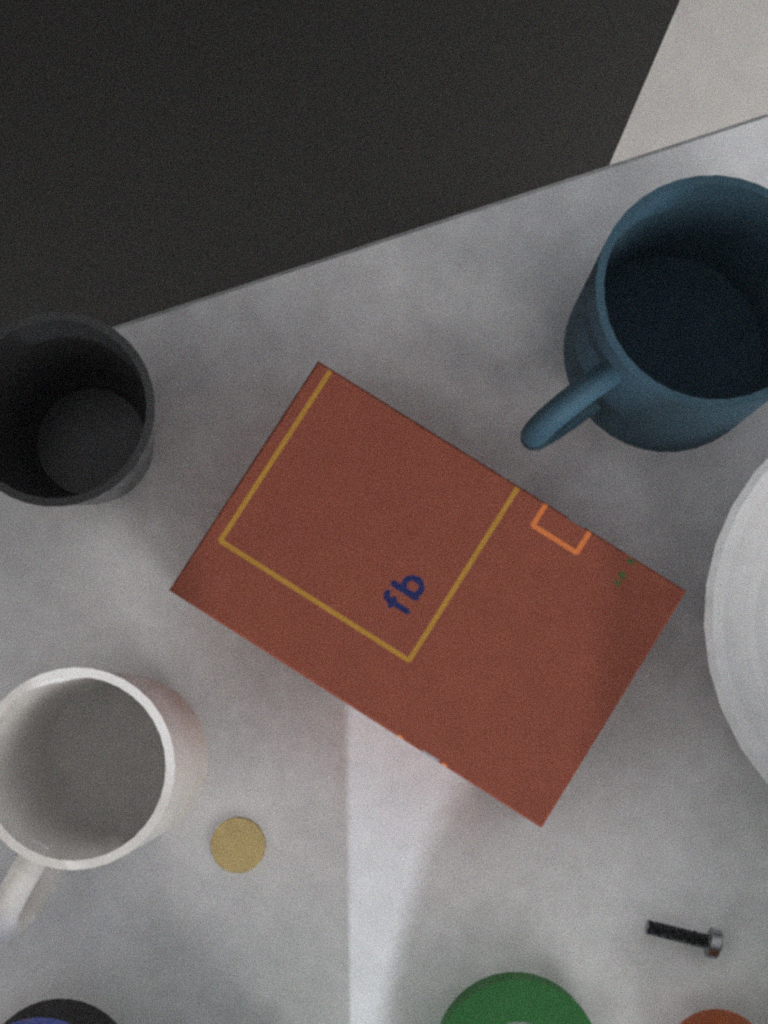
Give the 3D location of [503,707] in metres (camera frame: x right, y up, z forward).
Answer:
(0.043, -0.070, 0.588)

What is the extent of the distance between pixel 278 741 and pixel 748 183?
10.85 inches

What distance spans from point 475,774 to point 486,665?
3.9 centimetres

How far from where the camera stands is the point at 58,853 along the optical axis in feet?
1.808

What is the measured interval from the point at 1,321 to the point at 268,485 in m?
0.756

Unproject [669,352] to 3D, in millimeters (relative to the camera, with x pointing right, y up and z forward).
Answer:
(115, 64, 664)

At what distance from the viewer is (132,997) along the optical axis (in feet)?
2.088

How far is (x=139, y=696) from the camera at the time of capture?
543mm

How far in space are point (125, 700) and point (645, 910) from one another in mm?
219

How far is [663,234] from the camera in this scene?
635 millimetres

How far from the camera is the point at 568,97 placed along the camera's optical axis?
1.217 m

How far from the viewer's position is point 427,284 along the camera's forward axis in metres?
0.671

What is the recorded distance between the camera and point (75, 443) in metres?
0.658

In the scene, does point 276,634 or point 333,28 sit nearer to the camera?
point 276,634

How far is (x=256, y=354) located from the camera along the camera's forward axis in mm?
667

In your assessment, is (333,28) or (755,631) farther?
(333,28)

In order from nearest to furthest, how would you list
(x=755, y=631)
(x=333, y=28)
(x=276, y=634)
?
(x=276, y=634) → (x=755, y=631) → (x=333, y=28)

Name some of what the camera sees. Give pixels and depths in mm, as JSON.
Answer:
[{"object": "cup", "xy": [72, 411], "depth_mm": 660}, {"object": "mug", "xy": [89, 777], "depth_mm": 642}]
